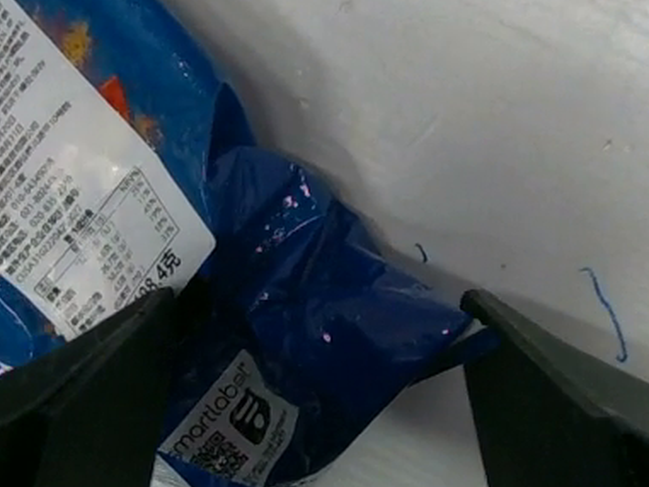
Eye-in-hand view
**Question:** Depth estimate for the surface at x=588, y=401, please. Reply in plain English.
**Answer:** I'd estimate 3.4 inches.

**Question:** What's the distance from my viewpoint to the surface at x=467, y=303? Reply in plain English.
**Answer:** 5.6 inches or so.

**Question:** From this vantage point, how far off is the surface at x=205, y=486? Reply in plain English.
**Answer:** Around 5.5 inches.

